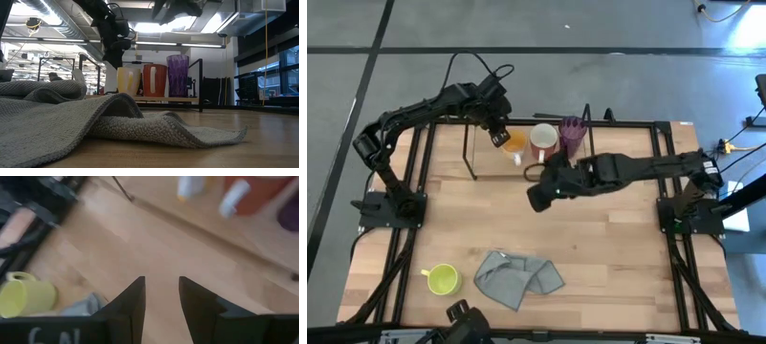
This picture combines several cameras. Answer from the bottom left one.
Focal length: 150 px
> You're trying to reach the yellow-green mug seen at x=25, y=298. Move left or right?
Left.
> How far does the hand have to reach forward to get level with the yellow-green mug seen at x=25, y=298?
7.1 inches.
